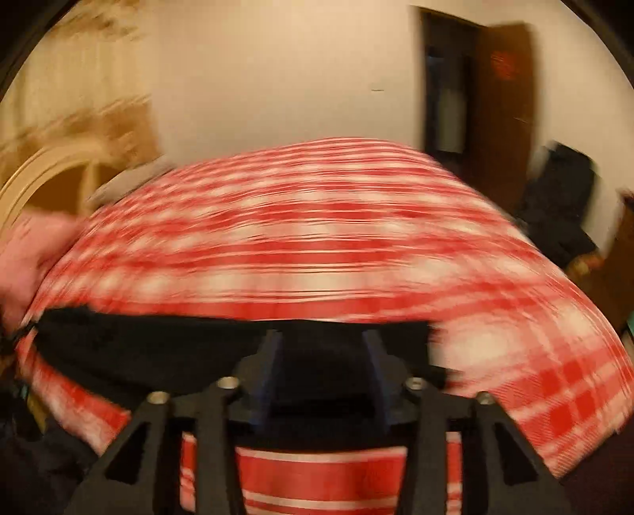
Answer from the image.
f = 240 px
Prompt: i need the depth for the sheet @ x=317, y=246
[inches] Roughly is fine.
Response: Roughly 18 inches.

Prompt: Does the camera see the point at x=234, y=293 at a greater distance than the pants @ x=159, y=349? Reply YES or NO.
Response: YES

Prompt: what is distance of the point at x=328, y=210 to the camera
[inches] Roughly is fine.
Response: I'd say 22 inches.

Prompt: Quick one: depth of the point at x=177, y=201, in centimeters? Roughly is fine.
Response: It's about 76 centimeters away.

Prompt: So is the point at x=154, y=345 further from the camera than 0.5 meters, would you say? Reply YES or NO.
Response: NO

